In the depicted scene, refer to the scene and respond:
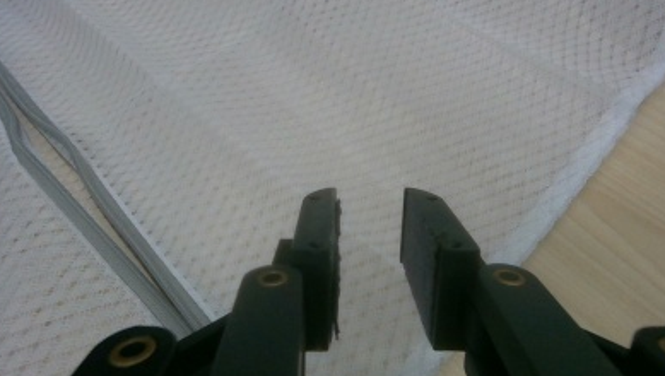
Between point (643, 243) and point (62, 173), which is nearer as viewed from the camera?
point (643, 243)

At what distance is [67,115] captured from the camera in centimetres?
20.9

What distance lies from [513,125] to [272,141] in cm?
12.5

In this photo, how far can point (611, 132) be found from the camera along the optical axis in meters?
0.19

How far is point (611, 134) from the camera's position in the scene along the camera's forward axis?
0.19m

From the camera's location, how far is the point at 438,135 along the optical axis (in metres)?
0.19

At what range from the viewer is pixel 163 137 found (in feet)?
0.65

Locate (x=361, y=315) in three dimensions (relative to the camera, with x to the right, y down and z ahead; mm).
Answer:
(12, 52, 150)

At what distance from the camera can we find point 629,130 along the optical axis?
18.8 cm

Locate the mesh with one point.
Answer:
[317,99]

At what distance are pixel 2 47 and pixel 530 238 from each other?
1.054 ft

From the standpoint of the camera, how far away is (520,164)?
0.18 metres

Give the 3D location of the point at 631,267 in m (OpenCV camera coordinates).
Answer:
(0.127, 0.034, 0.155)

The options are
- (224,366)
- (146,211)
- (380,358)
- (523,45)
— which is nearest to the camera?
(224,366)

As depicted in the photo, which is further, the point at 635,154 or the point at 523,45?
the point at 523,45

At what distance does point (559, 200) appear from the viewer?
0.17 meters

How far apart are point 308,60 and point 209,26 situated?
0.07 metres

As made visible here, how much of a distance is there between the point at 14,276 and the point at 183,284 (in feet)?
0.25
